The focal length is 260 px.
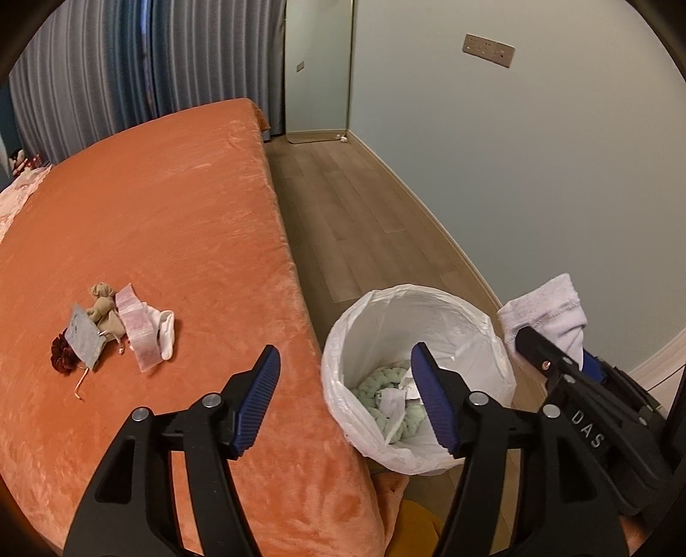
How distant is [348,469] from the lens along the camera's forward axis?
0.245m

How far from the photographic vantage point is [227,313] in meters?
0.350

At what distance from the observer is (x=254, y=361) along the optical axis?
1.024 feet

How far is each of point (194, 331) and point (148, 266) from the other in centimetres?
18.6

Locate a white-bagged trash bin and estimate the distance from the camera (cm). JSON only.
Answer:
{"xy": [386, 300], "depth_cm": 35.8}

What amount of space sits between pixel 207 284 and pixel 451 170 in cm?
108.2

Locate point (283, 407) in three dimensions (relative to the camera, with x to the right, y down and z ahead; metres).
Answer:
(-0.071, 0.152, 0.280)

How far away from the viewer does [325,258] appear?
1092 millimetres

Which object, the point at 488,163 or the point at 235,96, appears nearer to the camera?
the point at 488,163

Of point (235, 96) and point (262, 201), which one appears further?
point (235, 96)

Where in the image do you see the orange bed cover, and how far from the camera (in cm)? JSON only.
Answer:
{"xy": [150, 192], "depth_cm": 52.6}

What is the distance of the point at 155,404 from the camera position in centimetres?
25.1

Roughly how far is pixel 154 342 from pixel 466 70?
127.4 cm

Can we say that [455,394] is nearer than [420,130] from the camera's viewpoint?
Yes

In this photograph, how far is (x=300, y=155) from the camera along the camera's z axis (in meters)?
1.676

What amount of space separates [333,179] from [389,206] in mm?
383

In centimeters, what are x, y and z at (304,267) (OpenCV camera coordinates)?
(-15.7, -4.5, 105.2)

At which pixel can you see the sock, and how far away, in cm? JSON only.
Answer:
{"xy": [544, 300], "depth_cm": 13.3}

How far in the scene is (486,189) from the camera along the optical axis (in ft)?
2.916

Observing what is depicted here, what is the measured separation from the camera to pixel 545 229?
683 mm
